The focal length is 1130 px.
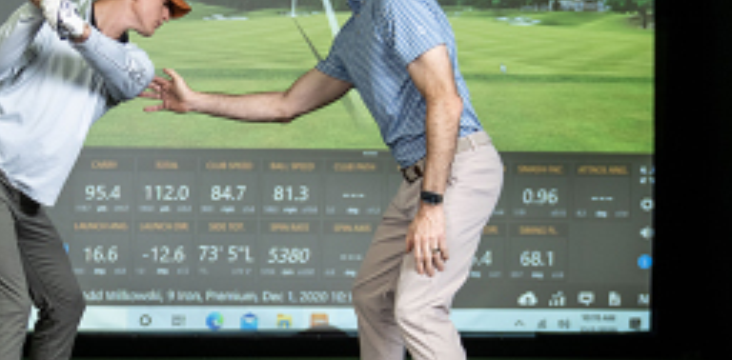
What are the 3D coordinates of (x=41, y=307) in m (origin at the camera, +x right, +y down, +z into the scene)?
(-0.97, 0.38, 3.32)

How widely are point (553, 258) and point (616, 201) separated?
41 cm

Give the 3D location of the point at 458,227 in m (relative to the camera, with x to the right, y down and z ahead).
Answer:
(0.23, 0.12, 2.90)

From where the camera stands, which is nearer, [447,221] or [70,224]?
[447,221]

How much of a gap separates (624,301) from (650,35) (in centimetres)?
128

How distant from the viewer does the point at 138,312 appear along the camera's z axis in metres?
5.22

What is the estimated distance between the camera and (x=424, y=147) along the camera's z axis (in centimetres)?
302

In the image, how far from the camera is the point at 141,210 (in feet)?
17.1

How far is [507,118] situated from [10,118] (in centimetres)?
291

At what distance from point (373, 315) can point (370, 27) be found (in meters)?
0.85

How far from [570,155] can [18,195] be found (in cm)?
302

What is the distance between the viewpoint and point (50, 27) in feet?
9.47

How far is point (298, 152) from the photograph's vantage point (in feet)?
17.3

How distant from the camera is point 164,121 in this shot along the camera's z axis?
5.25m

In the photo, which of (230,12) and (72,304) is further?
(230,12)

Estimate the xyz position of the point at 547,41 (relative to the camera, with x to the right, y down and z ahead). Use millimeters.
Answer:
(869, -670, 5482)

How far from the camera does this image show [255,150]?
5.27 m

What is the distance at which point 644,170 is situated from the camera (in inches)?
216

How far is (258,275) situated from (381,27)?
2601 millimetres

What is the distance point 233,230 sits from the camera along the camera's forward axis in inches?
207
